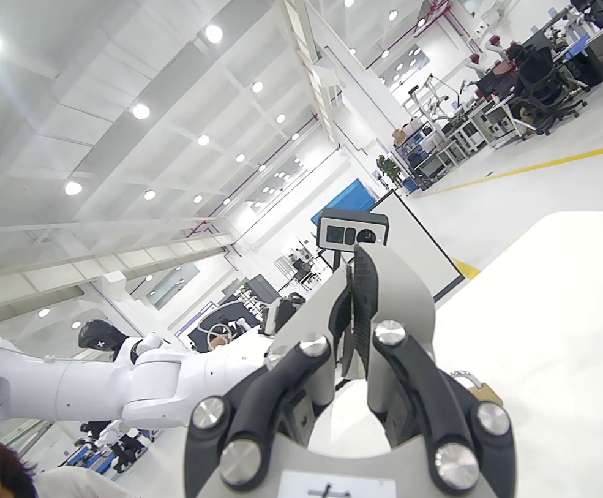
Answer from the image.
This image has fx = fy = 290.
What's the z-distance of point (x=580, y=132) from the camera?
2.57 metres or so.

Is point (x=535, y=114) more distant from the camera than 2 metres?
Yes.

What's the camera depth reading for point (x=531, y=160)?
Maybe 3.05 metres.

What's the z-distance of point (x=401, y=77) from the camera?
5.66 metres or so.

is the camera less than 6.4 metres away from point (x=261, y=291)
Yes.

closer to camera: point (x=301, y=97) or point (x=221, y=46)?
Point (x=221, y=46) is in front.

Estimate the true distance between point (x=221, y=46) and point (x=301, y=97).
I get 2.20 metres.

